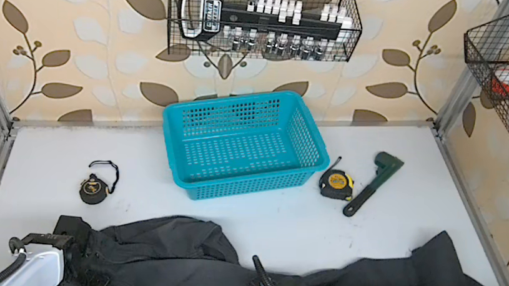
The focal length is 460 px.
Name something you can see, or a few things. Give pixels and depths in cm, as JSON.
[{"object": "teal plastic basket", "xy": [245, 144], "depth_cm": 119.2}, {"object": "dark green pipe wrench", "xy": [387, 165], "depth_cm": 112.5}, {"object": "yellow black tape measure", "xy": [336, 183], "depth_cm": 106.9}]
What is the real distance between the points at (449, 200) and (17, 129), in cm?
110.9
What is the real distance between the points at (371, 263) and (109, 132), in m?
0.718
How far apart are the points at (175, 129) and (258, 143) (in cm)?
22.0
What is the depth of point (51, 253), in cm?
63.1
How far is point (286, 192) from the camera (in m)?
1.090
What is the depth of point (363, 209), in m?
1.063
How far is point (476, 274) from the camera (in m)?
0.952
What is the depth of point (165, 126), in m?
1.082
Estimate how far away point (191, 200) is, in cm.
106.8
